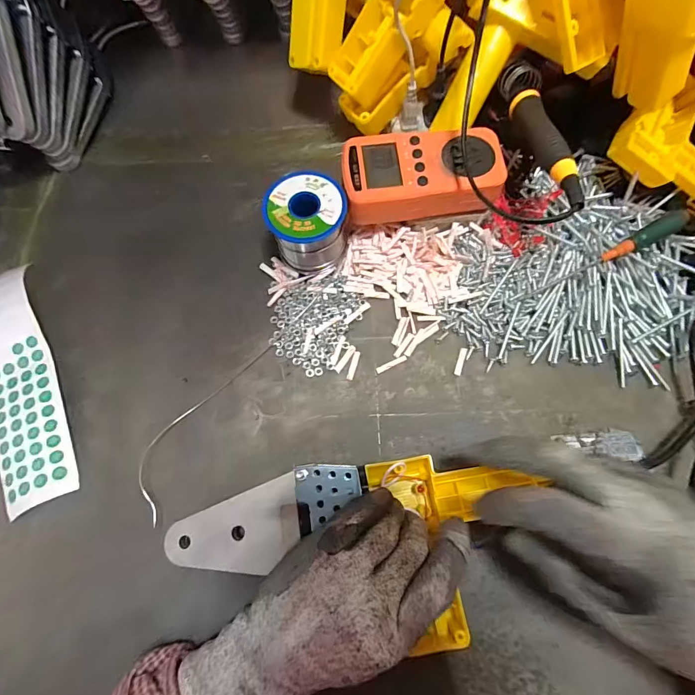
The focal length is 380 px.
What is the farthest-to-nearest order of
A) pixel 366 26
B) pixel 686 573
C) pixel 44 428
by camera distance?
pixel 366 26 > pixel 44 428 > pixel 686 573

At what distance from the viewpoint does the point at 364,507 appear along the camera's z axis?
8.48 inches

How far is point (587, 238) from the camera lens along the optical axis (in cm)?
32.4

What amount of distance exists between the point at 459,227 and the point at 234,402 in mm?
245

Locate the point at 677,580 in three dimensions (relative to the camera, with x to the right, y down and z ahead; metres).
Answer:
(0.140, 0.099, 0.160)

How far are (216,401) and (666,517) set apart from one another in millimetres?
289

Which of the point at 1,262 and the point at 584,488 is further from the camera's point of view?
the point at 1,262

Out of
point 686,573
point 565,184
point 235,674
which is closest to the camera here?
point 686,573

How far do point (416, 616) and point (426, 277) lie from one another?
242 millimetres

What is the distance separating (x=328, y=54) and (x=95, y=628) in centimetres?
48.8

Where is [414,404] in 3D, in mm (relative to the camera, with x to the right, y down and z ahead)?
(55, 47, 308)

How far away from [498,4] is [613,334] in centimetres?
27.5

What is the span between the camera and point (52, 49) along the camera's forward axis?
34.8 centimetres

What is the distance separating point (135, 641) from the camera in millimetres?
258

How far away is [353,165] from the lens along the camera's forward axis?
30.5 cm

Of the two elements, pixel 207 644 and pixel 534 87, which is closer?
pixel 207 644

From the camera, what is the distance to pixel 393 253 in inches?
13.30

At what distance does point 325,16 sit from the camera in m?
0.324

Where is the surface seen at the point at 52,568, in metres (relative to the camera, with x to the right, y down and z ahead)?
(-0.216, 0.162, 0.277)

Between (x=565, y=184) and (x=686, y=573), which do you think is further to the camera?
(x=565, y=184)

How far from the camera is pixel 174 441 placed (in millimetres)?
301

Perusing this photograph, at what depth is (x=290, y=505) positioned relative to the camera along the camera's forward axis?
26.0cm

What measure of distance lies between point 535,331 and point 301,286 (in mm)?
205
